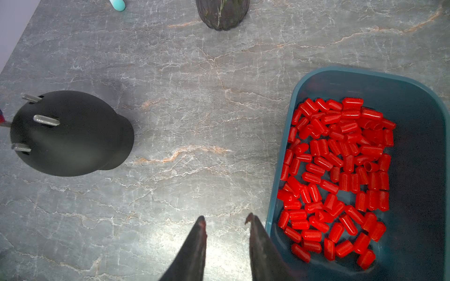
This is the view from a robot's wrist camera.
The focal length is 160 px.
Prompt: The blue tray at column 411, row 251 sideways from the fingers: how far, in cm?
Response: Right: 20.2 cm.

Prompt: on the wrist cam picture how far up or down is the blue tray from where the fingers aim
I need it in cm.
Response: Down: 9.4 cm.

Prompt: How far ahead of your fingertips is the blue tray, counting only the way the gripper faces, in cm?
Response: About 4.1 cm.

